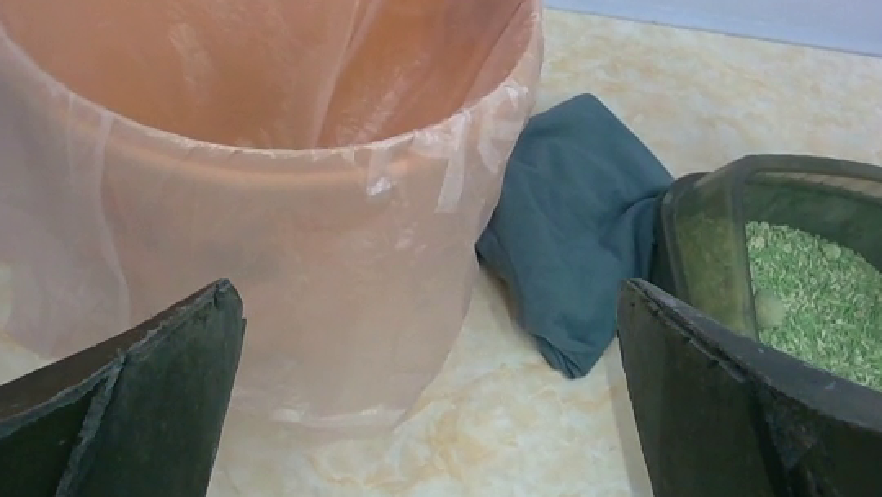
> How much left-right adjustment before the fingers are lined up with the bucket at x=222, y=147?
6.8 cm to the left
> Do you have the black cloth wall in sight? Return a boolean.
false
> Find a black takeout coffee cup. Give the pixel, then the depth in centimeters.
no black takeout coffee cup in this image
